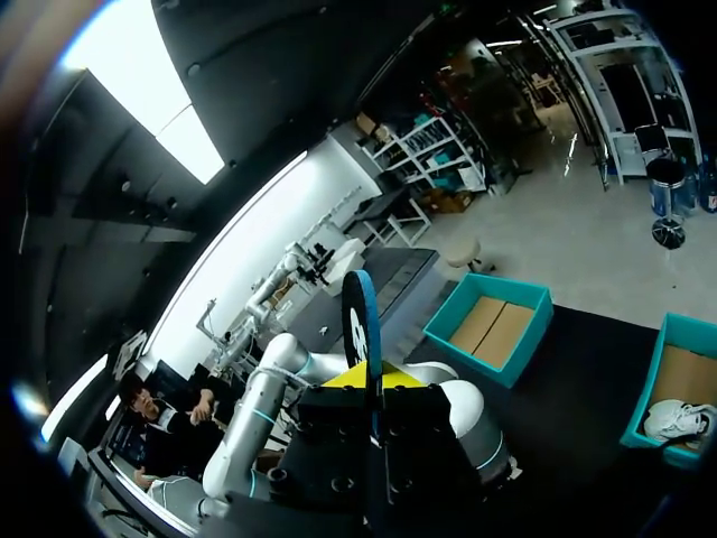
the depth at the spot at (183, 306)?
145.5 inches

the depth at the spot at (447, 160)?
128.2 inches

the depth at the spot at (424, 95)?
94.3 inches

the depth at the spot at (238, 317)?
165.6 inches

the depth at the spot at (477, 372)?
27.6 inches

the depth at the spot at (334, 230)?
160.6 inches

